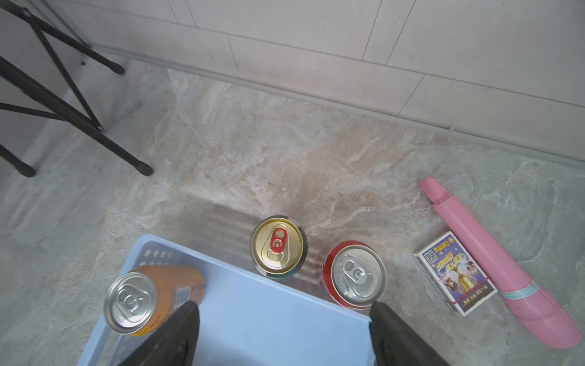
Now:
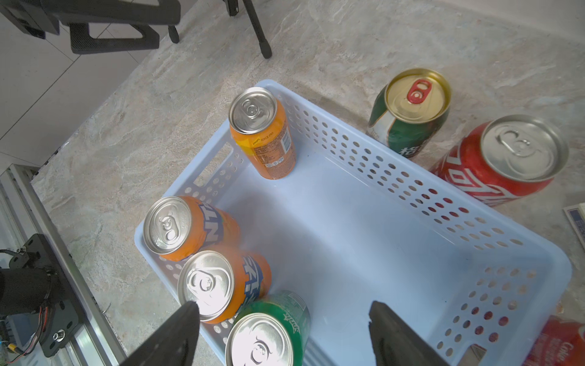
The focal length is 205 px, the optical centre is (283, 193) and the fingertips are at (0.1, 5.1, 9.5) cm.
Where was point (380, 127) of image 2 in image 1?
[260, 270]
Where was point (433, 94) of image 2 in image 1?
[289, 239]
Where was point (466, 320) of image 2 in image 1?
out of view
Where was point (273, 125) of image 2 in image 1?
[159, 304]
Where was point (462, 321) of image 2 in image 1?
out of view
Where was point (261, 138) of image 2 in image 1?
[149, 326]
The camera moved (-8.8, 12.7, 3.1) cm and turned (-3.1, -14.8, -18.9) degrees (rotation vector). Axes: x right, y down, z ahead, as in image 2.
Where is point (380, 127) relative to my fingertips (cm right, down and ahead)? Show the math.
Match in image 1: (260, 270)
Lens distortion: small, but non-square pixels can throw off triangulation
Depth by eye ≈ 20.5 cm
Right of the camera ≈ 9.7 cm
Down from the camera ≈ -6.2 cm
From the fingertips = (right, down, depth) - fingertips = (9.7, -6.2, 20.5) - (0.1, 5.1, 9.5) = (9.6, -11.3, 11.0) cm
Between the fingers? no
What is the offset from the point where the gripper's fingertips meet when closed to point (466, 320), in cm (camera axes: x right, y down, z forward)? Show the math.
Match in image 1: out of view, so can't triangulate
Depth by eye ≈ 19.5 cm
Right of the camera ≈ 17.5 cm
Down from the camera ≈ 11.2 cm
From the fingertips = (right, down, depth) - fingertips = (17.5, 11.2, 19.5) - (0.1, 5.1, 9.5) = (17.4, 6.1, 10.0) cm
Between the fingers? no
